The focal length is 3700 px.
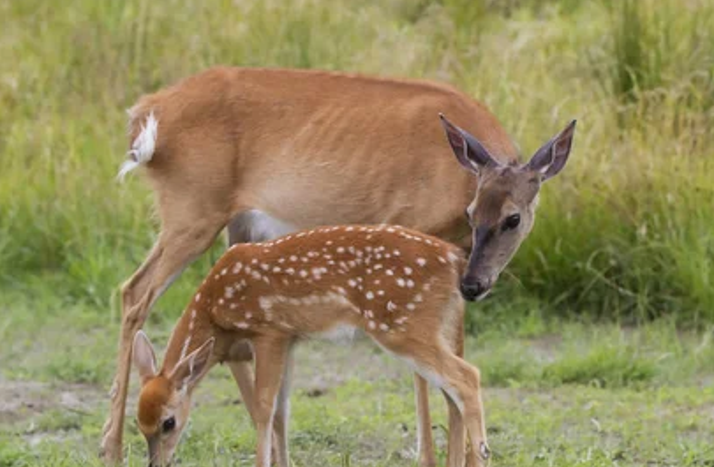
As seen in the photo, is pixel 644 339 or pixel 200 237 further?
pixel 644 339

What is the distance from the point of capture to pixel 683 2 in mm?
22793

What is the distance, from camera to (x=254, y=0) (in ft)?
79.6

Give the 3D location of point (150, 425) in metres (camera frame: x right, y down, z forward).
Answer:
(-0.73, 0.68, 13.07)

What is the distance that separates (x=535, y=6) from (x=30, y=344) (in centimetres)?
973

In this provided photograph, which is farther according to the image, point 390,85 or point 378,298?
point 390,85

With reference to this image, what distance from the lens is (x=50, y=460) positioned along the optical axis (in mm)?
13880

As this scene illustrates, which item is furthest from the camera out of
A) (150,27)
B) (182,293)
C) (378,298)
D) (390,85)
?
(150,27)

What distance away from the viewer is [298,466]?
14.0 m

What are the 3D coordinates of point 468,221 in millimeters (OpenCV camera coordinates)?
(438, -49, 14590)

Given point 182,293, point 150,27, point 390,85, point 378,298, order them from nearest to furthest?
point 378,298, point 390,85, point 182,293, point 150,27

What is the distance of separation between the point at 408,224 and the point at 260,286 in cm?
158

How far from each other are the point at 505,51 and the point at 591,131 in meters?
2.61

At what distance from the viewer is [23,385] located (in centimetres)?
1703

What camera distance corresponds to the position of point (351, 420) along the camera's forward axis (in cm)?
1579

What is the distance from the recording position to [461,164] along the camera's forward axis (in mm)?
14231

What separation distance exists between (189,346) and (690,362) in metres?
4.29

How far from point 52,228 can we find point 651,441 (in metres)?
6.53

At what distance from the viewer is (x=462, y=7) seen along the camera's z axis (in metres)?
26.1

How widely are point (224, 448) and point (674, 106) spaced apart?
21.2 feet

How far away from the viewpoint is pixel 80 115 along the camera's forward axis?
2310cm

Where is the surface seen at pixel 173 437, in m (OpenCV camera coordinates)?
(-0.66, 0.73, 13.24)
